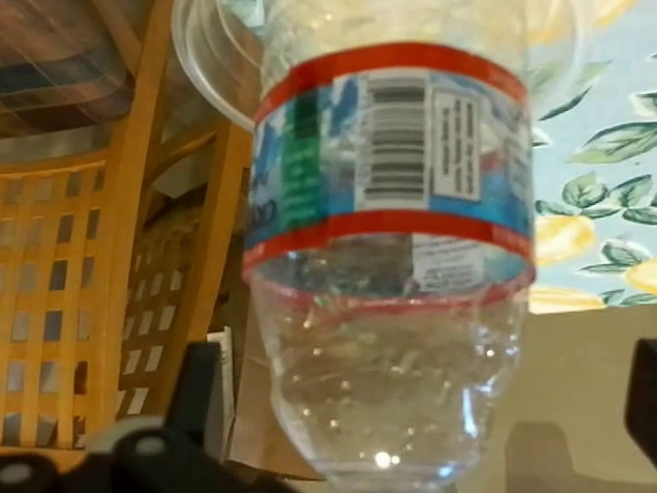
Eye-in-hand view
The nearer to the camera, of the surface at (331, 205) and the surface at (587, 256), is the surface at (331, 205).
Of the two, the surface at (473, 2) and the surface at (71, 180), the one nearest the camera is the surface at (473, 2).
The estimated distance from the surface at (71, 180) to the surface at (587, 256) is 28.2 in.
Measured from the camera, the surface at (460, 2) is 6.8 in away.
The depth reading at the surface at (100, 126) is 39.5 in.
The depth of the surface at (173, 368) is 40.7 in.
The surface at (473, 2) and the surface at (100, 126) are 35.5 in apart.
